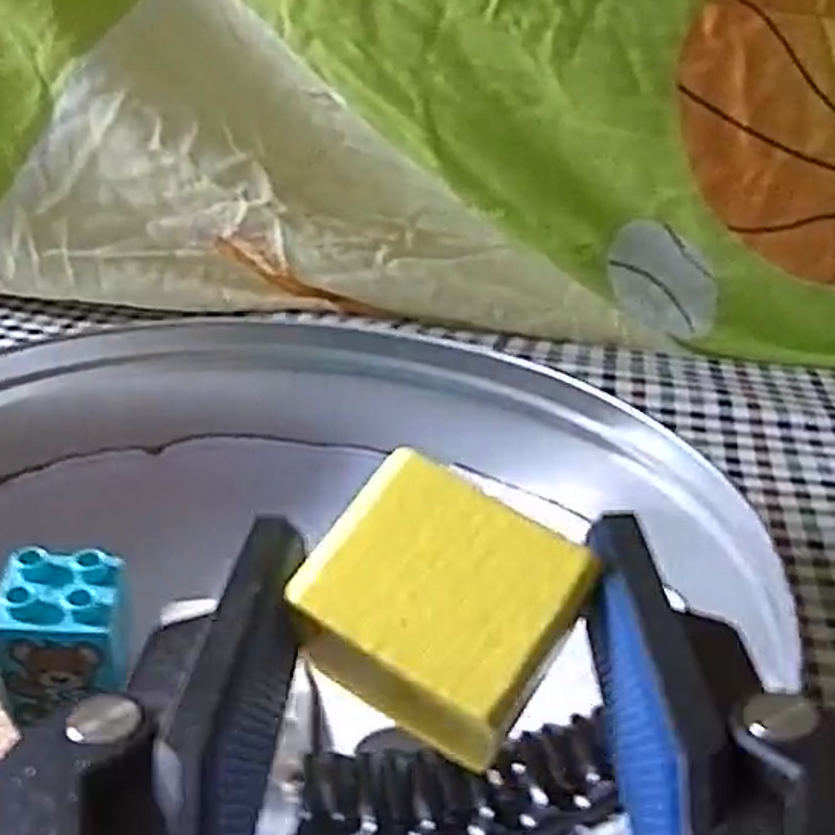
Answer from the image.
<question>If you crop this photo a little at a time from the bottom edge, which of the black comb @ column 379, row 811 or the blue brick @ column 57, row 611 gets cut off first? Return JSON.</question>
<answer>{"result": "the black comb"}</answer>
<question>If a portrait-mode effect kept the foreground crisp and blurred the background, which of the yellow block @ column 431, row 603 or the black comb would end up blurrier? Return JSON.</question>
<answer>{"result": "the black comb"}</answer>
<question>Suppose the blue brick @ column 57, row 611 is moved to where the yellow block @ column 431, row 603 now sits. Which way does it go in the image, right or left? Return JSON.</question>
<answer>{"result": "right"}</answer>
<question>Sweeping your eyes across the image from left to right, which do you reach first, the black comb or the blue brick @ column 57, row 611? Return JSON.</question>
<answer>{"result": "the blue brick"}</answer>
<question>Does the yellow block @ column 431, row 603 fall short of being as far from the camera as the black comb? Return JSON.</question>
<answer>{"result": "yes"}</answer>
